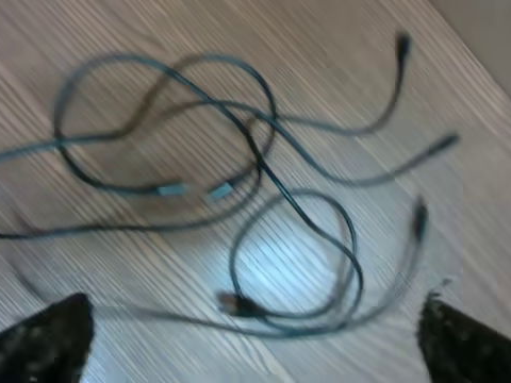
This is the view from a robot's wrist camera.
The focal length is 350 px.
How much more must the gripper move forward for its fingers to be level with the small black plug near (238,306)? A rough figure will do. 18cm.
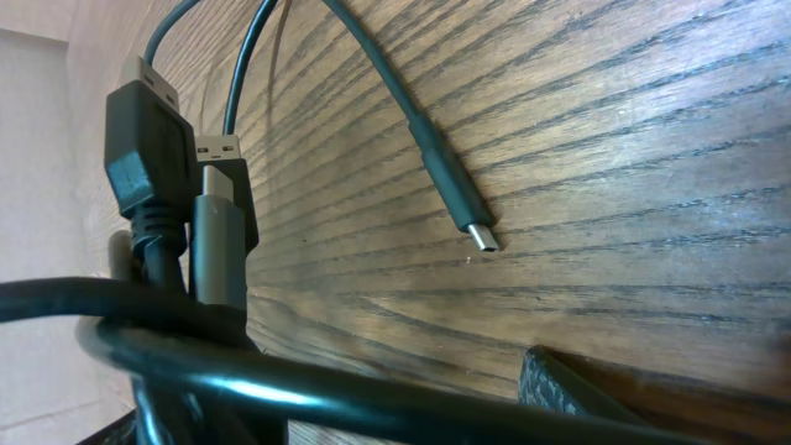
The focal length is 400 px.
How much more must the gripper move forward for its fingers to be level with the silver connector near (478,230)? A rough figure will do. 2cm.
